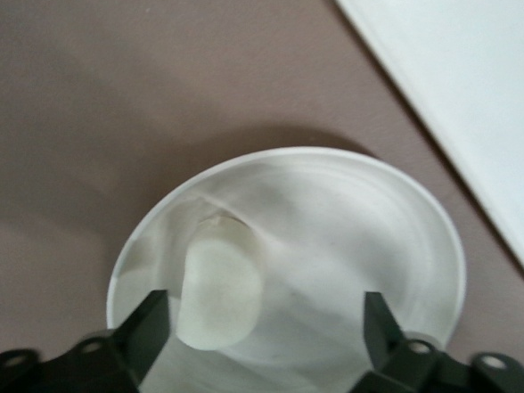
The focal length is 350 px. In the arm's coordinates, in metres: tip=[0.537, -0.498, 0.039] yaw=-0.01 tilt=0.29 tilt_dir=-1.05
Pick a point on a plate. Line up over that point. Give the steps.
Plate: pixel (345, 225)
Spot straight below the gripper: (263, 295)
Offset right in the picture ≈ 0.051 m
Offset up in the picture ≈ 0.024 m
Picture right, in the arm's axes = (cos(yaw), sin(yaw)) = (cos(-0.01), sin(-0.01)) = (1.000, -0.010)
Picture up, in the arm's axes = (-sin(yaw), cos(yaw)) = (0.010, 1.000)
Move = offset right · picture right + offset up · picture up = 0.051 · (1.000, -0.010) + 0.024 · (0.010, 1.000) = (0.051, 0.023) m
Target = tip + move = (0.537, -0.498) + (0.051, 0.023) = (0.588, -0.475) m
Distance to move = √(0.051² + 0.023²) = 0.056 m
Lined up to begin with (within 0.02 m)? 0.056 ≥ 0.02, so no
